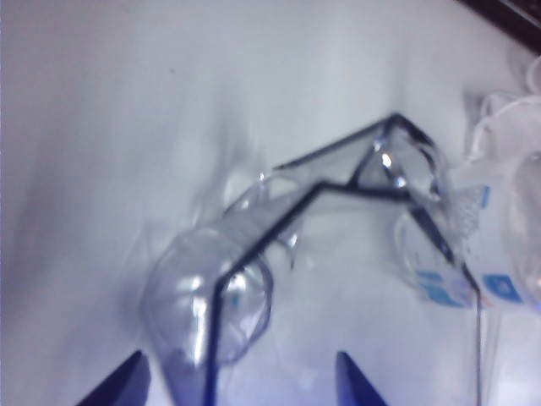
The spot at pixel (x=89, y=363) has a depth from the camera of 15.1 centimetres.
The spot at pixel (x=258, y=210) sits 19.2 centimetres from the camera.
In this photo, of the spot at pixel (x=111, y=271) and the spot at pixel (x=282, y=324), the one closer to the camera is the spot at pixel (x=111, y=271).
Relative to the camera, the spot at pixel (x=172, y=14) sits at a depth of 18.3 centimetres.
